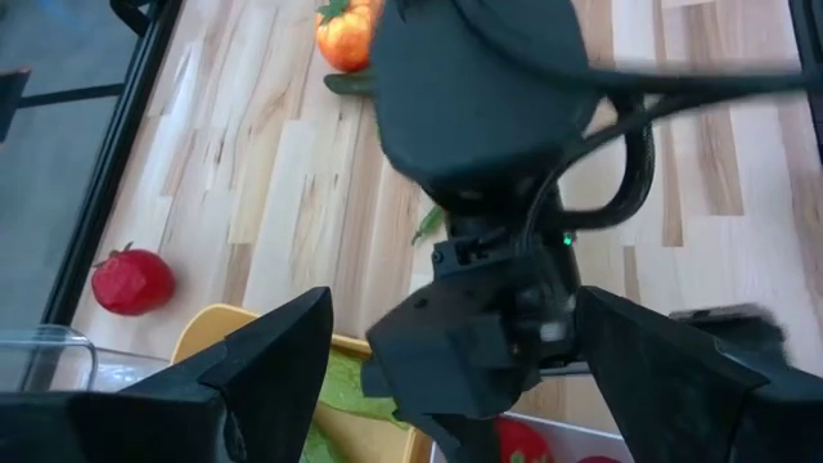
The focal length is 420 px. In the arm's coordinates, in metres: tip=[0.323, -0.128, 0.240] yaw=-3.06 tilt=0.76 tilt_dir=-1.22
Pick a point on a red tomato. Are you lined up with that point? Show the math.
Red tomato: pixel (133, 278)
Going straight down, the gripper lands at: (466, 323)
Gap right in the picture ≈ -0.347 m
Gap up in the picture ≈ 0.087 m
Picture right, in the arm's axes = (cos(yaw), sin(yaw)) = (cos(-3.06), sin(-3.06)) = (-0.997, -0.082)
Picture up, in the arm's axes = (-sin(yaw), cos(yaw)) = (0.082, -0.997)
Move = gap right × picture right + gap up × picture up = -0.347 × (-0.997, -0.082) + 0.087 × (0.082, -0.997) = (0.353, -0.058) m
Target = tip + move = (0.323, -0.128) + (0.353, -0.058) = (0.676, -0.186) m
Distance to move = √(0.353² + (-0.058)²) = 0.358 m
Lined up (within 0.02 m)? 0.358 ≥ 0.02, so no
